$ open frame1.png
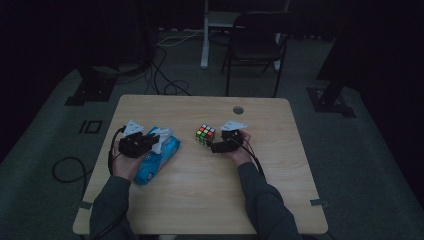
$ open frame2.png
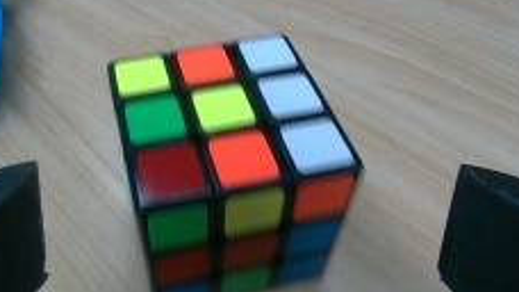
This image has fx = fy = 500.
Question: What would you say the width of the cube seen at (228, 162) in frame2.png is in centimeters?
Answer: 5.4 centimeters.

